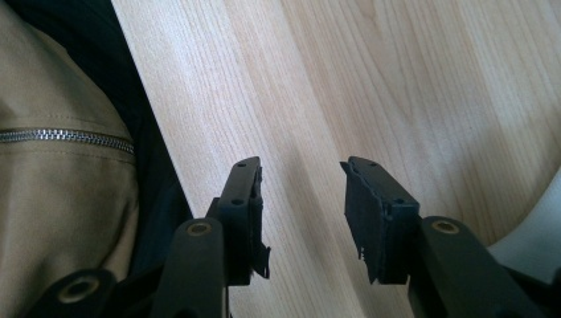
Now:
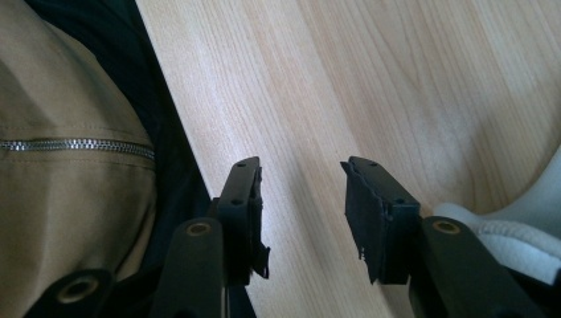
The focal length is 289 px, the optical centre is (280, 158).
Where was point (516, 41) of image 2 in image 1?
[510, 77]
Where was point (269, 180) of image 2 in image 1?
hidden
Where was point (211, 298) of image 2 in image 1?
on the gripper
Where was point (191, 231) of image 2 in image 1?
on the gripper
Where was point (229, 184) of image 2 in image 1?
on the gripper
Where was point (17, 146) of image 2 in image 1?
out of view
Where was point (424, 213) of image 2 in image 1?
hidden
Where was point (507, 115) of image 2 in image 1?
[498, 152]
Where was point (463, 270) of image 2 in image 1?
on the gripper
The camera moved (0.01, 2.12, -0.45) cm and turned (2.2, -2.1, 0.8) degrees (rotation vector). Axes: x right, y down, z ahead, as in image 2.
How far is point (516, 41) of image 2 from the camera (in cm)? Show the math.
Match in image 1: (510, 77)
Lens distortion: small
Without the rotation = (510, 77) rotated by (-2.2, 2.1, -0.8) degrees = (524, 83)
Shift in y = 83 − 41 = 42 px
Pixels from centre = 83 − 158 = -75 px
Depth = (focal length × move down − pixels from centre × move ahead) / shift = (289 × 2.12 − (-75) × (-0.45)) / 42 = (612.68 − 33.75) / 42 = 578.93 / 42 = 13.8 cm
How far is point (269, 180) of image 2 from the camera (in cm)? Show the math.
Match in image 1: hidden, so can't triangulate
Depth ≈ 15.2 cm
